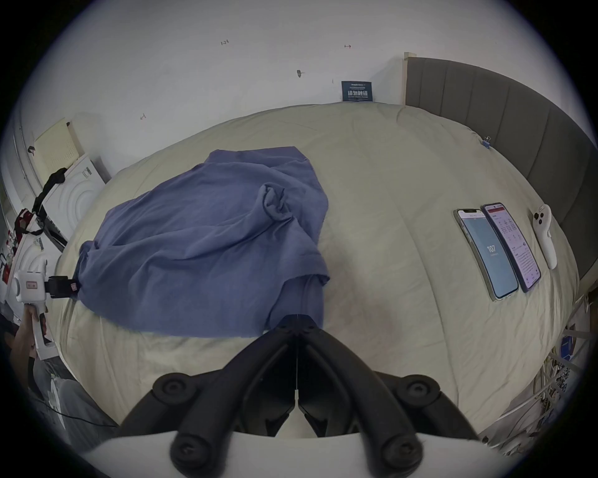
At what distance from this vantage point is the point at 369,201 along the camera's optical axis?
0.218 metres

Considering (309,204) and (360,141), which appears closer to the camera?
(309,204)

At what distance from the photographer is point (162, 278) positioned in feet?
0.578

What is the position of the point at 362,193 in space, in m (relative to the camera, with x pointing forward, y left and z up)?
(0.229, -0.088, 0.064)

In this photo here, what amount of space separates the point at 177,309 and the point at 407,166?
0.400m

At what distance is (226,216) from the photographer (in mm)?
224

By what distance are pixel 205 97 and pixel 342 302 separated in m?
1.104

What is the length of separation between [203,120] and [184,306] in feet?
3.390

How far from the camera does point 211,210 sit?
0.774 ft

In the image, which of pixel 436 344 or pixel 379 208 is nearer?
pixel 436 344

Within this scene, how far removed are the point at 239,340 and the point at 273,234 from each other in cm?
11.5

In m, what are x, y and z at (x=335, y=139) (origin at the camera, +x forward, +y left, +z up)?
(0.346, -0.080, 0.220)

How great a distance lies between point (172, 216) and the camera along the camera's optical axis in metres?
0.246

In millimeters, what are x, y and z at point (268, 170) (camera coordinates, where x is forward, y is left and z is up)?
(250, 46, 104)

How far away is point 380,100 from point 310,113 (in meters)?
0.573

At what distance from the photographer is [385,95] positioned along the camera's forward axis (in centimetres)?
70.7

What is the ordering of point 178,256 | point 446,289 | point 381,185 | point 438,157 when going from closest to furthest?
point 446,289, point 178,256, point 381,185, point 438,157

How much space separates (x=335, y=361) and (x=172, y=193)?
370 millimetres

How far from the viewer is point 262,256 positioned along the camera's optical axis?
18.0cm

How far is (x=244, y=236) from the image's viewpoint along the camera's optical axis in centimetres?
19.2

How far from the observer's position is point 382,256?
6.70 inches

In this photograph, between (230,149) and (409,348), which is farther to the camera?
(230,149)

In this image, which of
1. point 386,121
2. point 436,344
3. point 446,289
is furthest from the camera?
point 386,121
